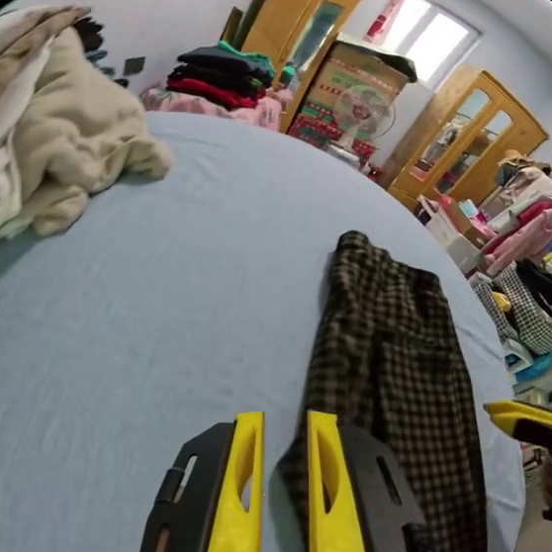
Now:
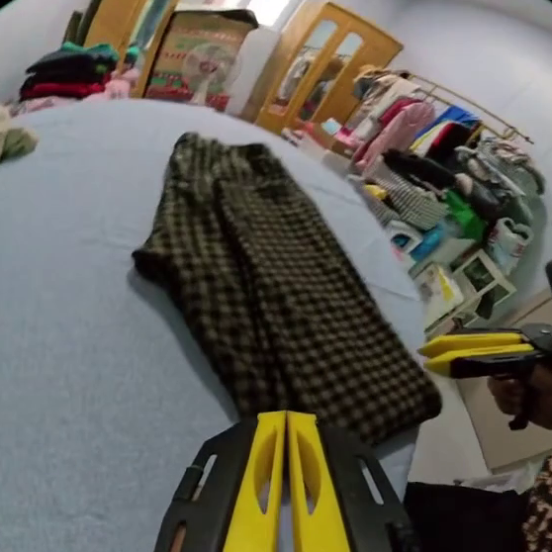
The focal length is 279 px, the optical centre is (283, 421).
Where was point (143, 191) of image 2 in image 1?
[297, 317]
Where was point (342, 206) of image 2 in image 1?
[487, 363]
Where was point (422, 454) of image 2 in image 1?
out of view
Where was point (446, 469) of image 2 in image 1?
out of view
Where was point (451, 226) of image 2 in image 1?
out of view
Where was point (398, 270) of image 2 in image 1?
[516, 463]
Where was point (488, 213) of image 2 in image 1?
out of view
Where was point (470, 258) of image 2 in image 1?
out of view
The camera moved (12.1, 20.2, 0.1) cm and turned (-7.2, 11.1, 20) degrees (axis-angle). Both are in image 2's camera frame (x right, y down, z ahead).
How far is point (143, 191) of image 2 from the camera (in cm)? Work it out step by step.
Match in image 1: (297, 317)
Lens distortion: too large to triangulate
Estimated depth ~ 31.9 cm
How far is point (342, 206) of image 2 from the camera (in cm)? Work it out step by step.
Match in image 1: (487, 363)
Lens distortion: too large to triangulate
Estimated depth ~ 55.9 cm
